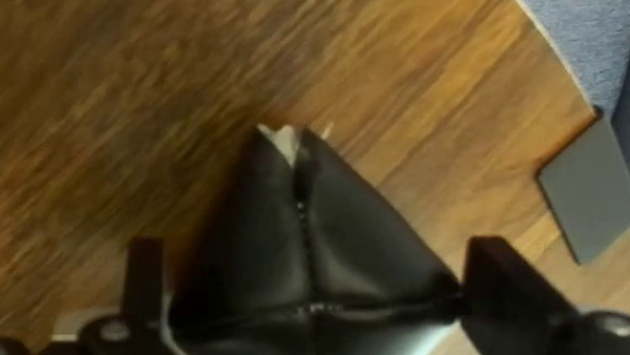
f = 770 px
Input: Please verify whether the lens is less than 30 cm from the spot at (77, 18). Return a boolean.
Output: True
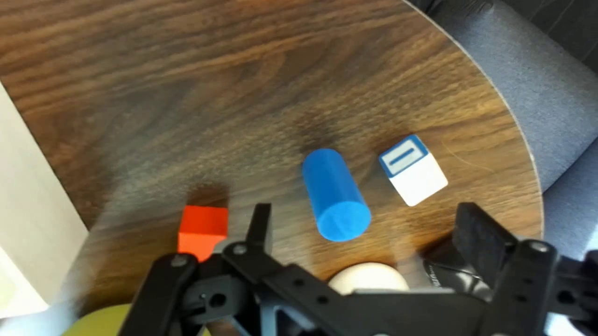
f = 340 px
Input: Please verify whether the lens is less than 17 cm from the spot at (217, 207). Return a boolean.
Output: False
